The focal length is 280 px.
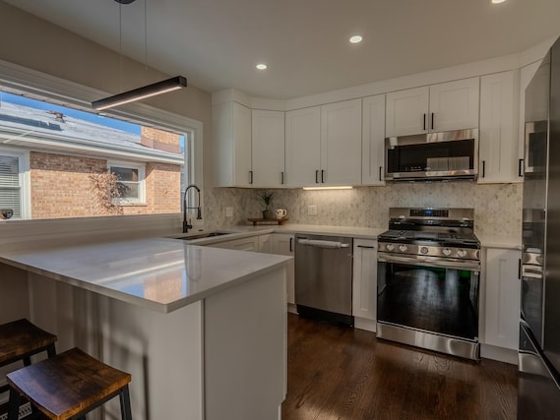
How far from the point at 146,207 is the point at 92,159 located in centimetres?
63

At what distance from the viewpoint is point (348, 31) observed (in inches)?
84.9

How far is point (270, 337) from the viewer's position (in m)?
1.58

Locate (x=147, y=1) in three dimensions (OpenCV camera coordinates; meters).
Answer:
(-0.84, -1.32, 1.81)

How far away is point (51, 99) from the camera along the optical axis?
2.16 meters

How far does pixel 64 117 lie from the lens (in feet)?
7.44

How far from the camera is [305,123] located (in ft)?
11.6

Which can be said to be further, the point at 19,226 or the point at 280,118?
the point at 280,118

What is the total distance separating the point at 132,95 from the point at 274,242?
2183mm

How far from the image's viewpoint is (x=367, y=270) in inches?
113

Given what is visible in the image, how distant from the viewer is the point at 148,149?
9.62 ft

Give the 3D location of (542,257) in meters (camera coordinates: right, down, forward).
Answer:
(1.05, 0.19, 1.13)

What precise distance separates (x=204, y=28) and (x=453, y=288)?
9.41ft

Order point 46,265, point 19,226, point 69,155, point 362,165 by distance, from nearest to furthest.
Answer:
1. point 46,265
2. point 19,226
3. point 69,155
4. point 362,165

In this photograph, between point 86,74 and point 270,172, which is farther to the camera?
point 270,172

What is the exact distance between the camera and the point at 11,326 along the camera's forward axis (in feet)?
5.13

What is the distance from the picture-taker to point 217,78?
302 centimetres

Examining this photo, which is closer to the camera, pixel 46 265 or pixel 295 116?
pixel 46 265

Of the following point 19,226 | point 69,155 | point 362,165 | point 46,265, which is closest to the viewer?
point 46,265

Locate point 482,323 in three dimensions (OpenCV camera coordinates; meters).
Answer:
(1.69, 0.94, 2.37)

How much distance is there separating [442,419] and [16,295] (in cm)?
288

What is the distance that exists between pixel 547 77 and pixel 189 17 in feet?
6.78

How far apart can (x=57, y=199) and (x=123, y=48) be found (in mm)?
1358
